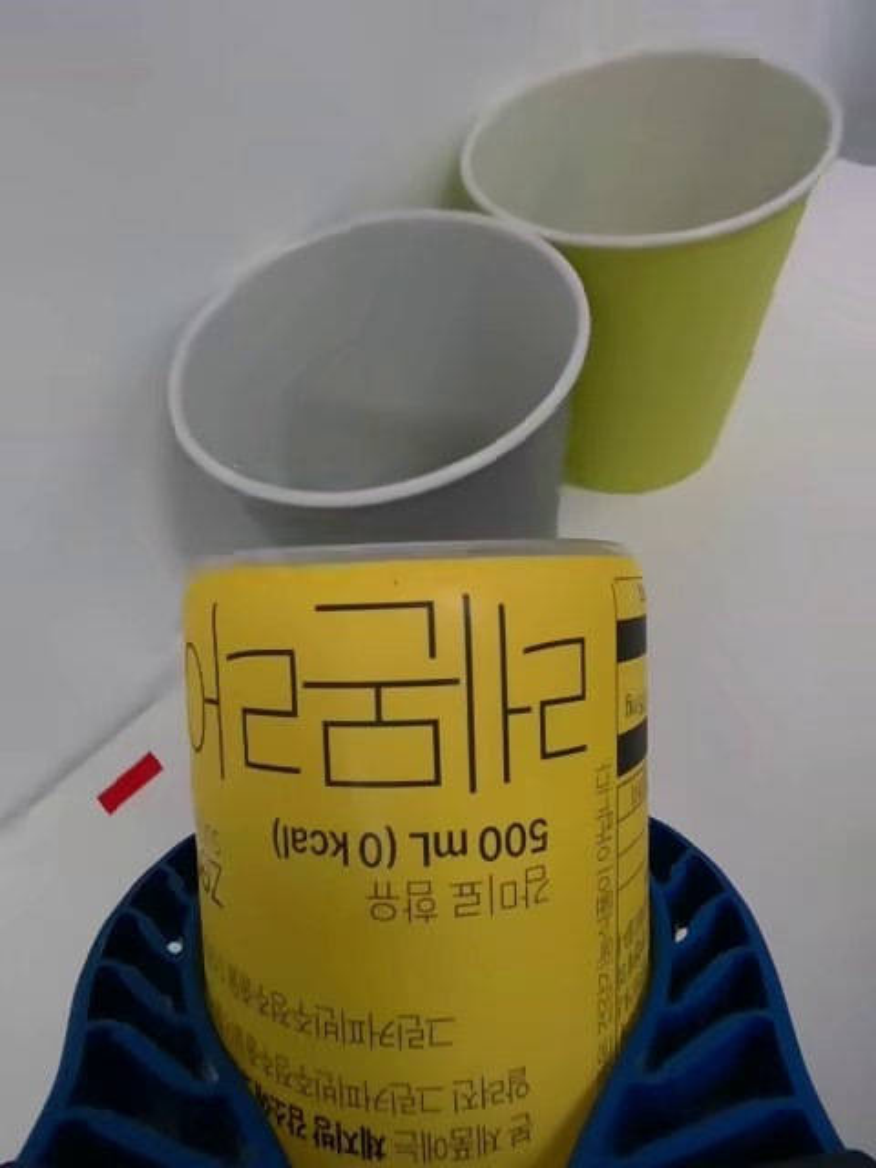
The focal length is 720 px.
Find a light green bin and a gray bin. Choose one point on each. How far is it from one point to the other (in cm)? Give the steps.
Light green bin: pixel (674, 382), depth ≈ 43.9 cm
Gray bin: pixel (391, 449), depth ≈ 52.9 cm
Gap in the image plane ≈ 18.1 cm
Depth gap = 52.9 - 43.9 = 9.0 cm
Straight-line distance = √(gap in the image plane² + depth gap²) = √(18.1² + 9.0²) = 20.2 cm
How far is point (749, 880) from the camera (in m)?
0.391
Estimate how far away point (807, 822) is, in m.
0.402
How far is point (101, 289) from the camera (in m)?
0.343
